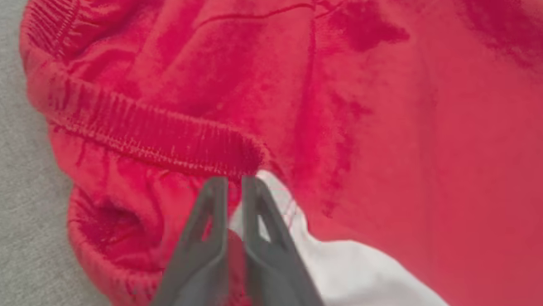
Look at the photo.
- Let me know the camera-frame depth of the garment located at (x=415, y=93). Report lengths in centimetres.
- Roughly 16.0 centimetres.
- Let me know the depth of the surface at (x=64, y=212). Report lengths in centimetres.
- Roughly 13.0 centimetres.
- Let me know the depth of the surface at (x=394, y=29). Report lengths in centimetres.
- Roughly 17.4 centimetres.
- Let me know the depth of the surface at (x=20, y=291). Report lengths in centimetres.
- Roughly 11.3 centimetres.
